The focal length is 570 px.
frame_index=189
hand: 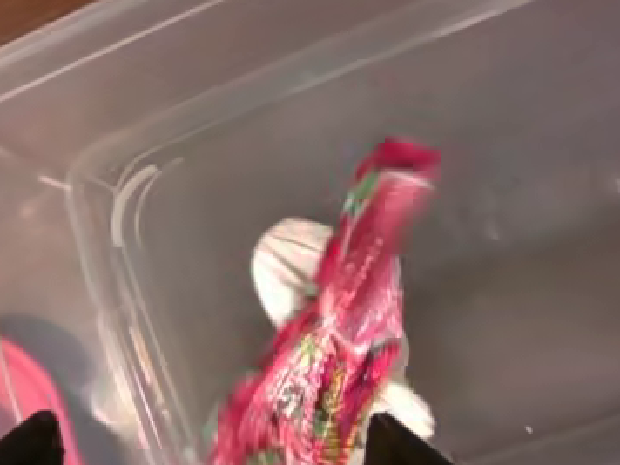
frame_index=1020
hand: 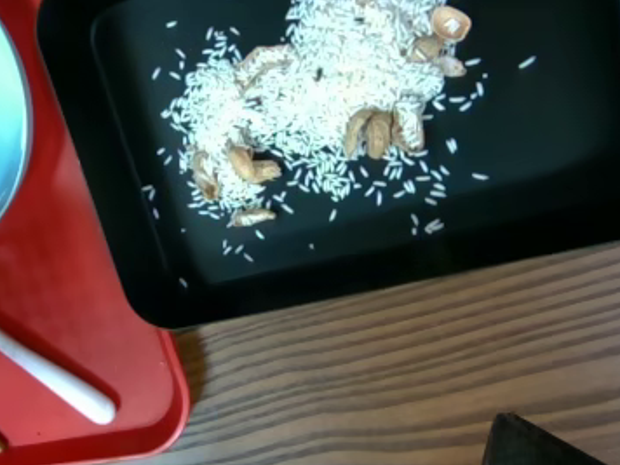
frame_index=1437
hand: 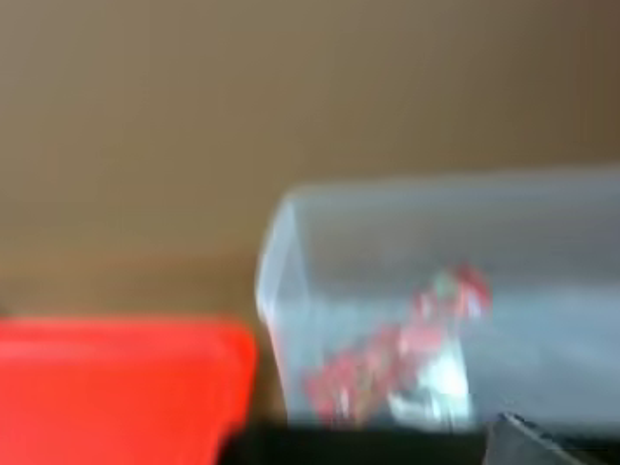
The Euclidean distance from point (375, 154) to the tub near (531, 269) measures 8.1 inches.
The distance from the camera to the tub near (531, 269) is 18.4 inches.
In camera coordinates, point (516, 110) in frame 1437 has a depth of 23.5 inches.
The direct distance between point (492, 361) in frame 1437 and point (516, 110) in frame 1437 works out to 14.1 inches.
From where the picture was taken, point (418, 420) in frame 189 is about 8.2 inches away.
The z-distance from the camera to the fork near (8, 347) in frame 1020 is 13.7 inches.
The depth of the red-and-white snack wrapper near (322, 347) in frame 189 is 7.0 inches.
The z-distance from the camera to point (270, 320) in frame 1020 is 13.0 inches.
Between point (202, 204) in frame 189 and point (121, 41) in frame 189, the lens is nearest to point (121, 41) in frame 189.
